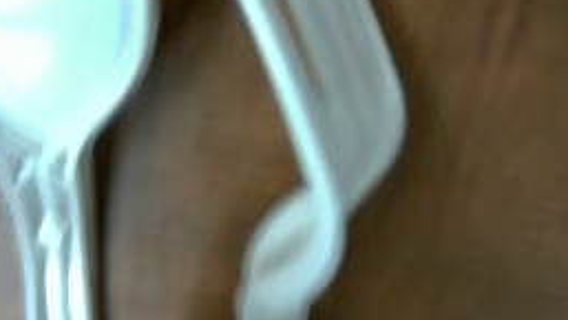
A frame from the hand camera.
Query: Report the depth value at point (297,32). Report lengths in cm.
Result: 7.8
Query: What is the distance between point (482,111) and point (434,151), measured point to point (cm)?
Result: 0.7
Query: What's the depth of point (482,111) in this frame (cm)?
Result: 8.3
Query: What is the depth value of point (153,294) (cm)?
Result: 9.5
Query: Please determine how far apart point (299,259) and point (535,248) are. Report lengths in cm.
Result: 2.9
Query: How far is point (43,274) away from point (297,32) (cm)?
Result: 4.6
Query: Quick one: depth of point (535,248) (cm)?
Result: 9.0
